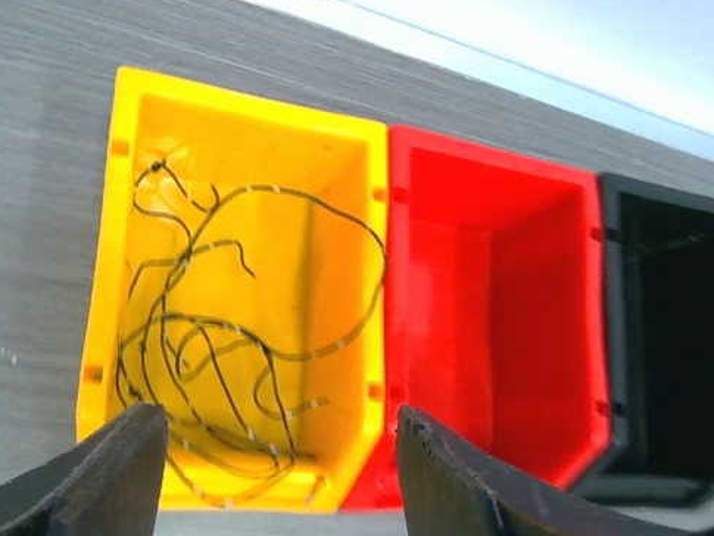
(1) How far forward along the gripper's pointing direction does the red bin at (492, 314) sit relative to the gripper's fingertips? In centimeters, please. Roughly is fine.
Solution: 16 cm.
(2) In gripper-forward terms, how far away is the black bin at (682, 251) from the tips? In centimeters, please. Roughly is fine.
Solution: 19 cm.
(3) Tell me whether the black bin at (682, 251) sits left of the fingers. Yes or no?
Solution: No.
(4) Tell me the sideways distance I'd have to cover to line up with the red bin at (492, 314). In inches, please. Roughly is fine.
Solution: Right: 5 in.
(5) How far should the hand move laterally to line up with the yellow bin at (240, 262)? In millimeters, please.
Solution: Left: 23 mm.
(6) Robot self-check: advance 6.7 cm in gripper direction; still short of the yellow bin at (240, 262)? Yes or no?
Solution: Yes.
